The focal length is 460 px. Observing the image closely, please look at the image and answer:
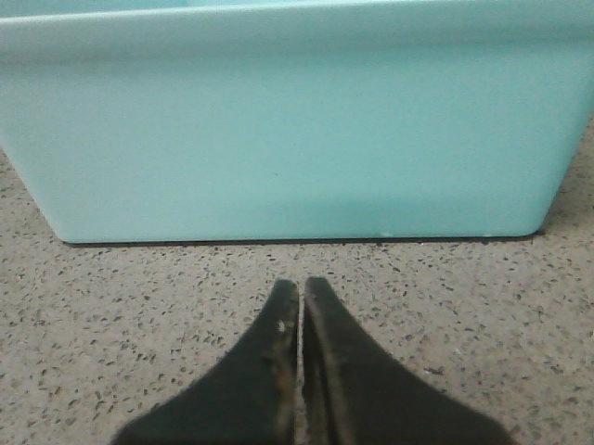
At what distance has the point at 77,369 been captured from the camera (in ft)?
0.544

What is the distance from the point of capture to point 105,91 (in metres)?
0.166

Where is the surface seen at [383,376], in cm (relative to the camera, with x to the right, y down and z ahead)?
(1.3, 2.6, 6.9)

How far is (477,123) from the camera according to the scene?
0.167 metres

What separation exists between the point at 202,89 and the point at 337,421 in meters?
0.133

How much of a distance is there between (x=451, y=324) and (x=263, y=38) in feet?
0.401

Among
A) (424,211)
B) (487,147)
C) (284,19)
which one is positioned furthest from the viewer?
(424,211)

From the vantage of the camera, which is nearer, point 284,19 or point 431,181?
point 284,19

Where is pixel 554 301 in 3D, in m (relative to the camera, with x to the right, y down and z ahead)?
(0.098, 0.037, 0.177)

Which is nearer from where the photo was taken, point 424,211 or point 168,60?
point 168,60

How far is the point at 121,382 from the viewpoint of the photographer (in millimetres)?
161

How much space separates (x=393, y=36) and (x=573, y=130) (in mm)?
76

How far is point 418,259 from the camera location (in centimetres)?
20.0

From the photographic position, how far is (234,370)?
0.232 ft

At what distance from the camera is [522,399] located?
0.146 metres

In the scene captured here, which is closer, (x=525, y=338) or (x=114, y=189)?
(x=525, y=338)

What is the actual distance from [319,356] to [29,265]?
18.5cm

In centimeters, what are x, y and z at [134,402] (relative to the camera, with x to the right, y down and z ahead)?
(-5.5, 6.6, 15.4)

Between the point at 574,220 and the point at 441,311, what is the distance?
0.090m

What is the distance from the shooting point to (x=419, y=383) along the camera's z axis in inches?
2.65

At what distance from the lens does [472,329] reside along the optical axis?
0.169 metres

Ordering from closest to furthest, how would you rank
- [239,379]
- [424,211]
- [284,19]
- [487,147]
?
[239,379] → [284,19] → [487,147] → [424,211]

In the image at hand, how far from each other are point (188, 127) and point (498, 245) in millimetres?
142
